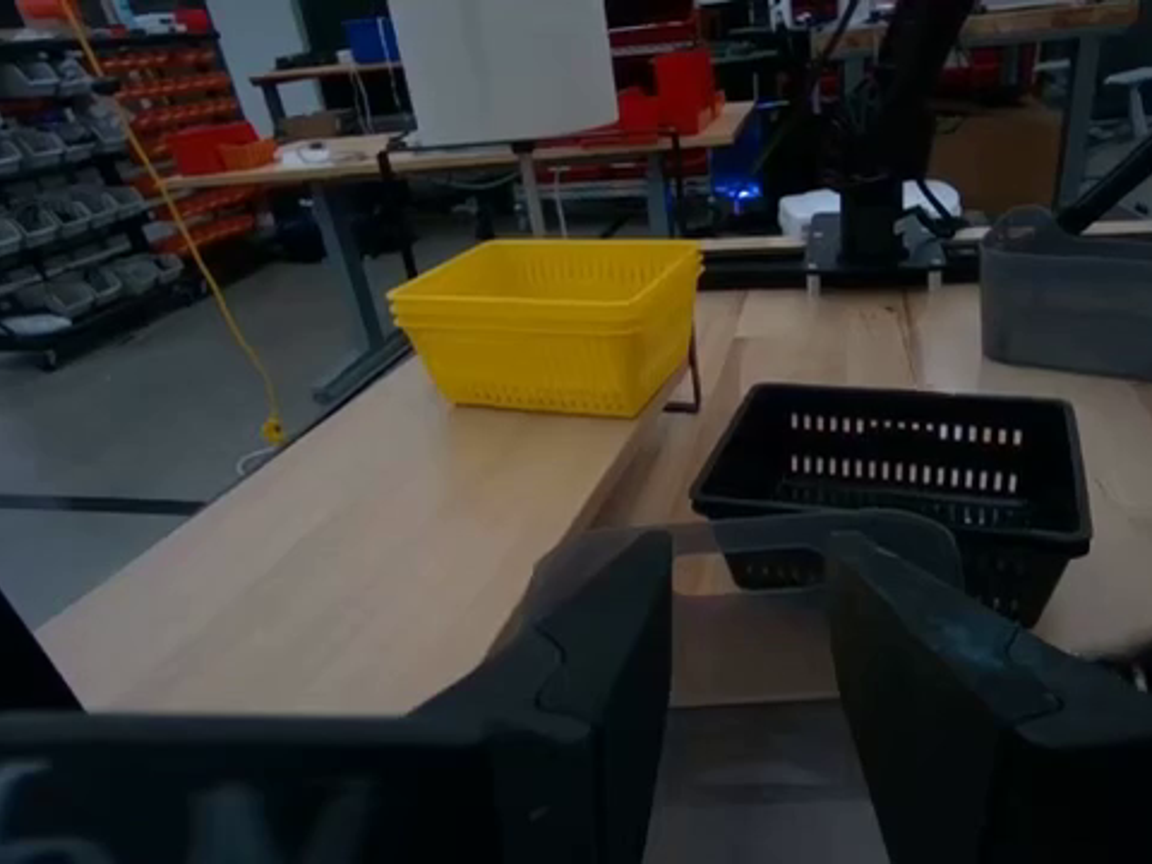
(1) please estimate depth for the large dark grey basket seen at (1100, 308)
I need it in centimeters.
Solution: About 50.5 cm.
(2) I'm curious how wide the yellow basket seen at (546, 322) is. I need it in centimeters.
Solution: About 16.7 cm, judging by the image.
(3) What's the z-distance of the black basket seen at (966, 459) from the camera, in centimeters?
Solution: Its depth is about 39.5 cm.
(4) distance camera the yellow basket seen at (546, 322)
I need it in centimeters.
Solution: Roughly 40.9 cm from the viewpoint.
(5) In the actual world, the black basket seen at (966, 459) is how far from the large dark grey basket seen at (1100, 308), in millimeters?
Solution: Approximately 194 mm.
